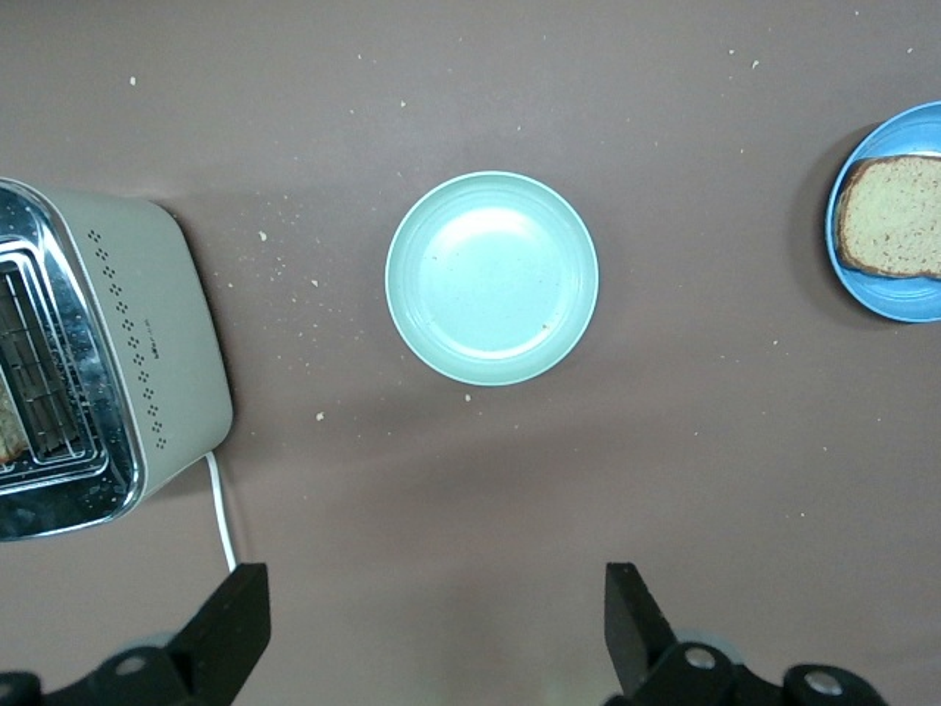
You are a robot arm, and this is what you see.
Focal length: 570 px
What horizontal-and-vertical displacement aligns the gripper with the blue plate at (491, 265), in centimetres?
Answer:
right 2.5 / up 11.8
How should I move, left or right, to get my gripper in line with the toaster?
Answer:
left
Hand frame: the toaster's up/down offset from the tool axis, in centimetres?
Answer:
up 1.5
